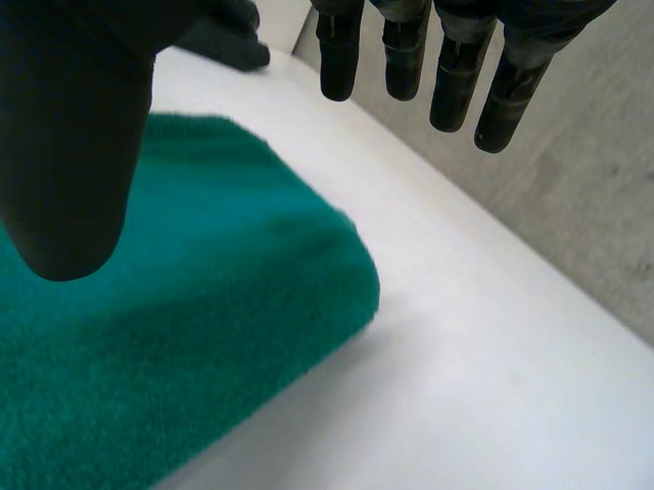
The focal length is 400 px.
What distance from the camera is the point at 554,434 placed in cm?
27.6

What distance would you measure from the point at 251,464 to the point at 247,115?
387mm

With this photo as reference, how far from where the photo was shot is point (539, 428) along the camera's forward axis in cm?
27.3

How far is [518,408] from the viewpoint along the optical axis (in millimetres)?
280

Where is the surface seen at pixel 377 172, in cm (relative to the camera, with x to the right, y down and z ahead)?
(7.2, -9.2, 53.4)

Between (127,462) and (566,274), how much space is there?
2.029 ft

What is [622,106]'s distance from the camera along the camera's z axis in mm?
525

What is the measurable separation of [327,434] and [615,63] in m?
0.60

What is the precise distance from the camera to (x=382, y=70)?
2.522 ft

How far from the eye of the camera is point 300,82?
72.8 cm

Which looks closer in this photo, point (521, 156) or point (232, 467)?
point (232, 467)

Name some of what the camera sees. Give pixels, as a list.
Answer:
- towel (154, 337)

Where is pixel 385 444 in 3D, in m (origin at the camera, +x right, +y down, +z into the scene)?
(0.032, 0.104, 0.205)

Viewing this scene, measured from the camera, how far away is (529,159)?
60.7 cm

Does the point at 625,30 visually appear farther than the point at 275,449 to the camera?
Yes

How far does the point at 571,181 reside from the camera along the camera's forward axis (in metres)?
0.57

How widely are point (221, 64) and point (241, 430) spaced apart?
52.3 centimetres

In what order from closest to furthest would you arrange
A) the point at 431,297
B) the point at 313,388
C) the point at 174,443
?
1. the point at 174,443
2. the point at 313,388
3. the point at 431,297
